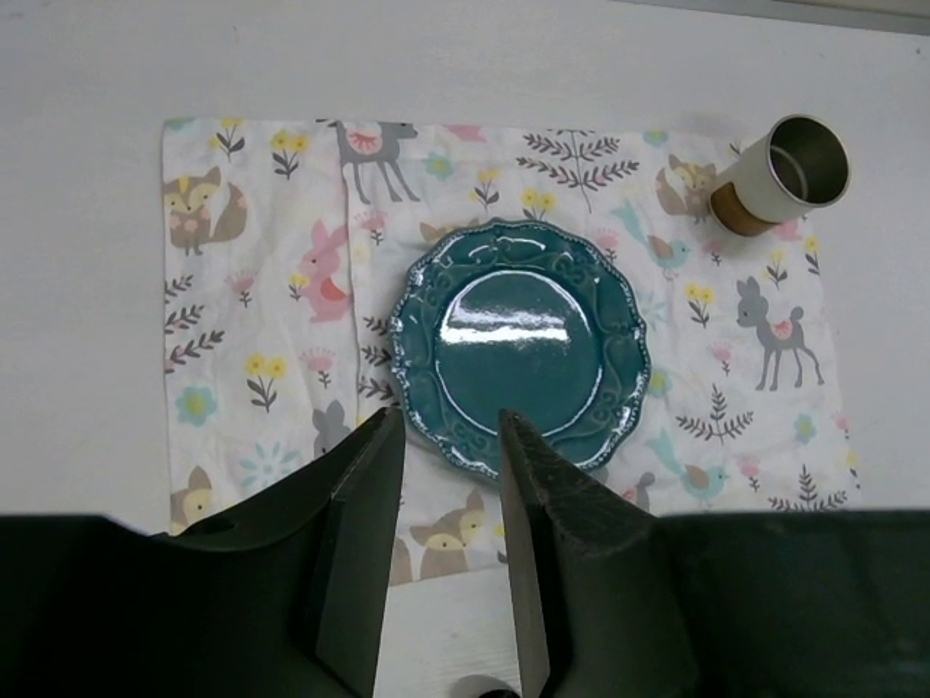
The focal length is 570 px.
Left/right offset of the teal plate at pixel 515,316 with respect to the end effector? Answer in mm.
Measured sideways from the fingers, the position of the teal plate at pixel 515,316 is 42 mm to the right.
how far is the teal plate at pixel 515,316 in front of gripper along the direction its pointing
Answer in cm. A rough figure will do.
The remaining forward travel before the fingers are even with the teal plate at pixel 515,316 is 22 cm.
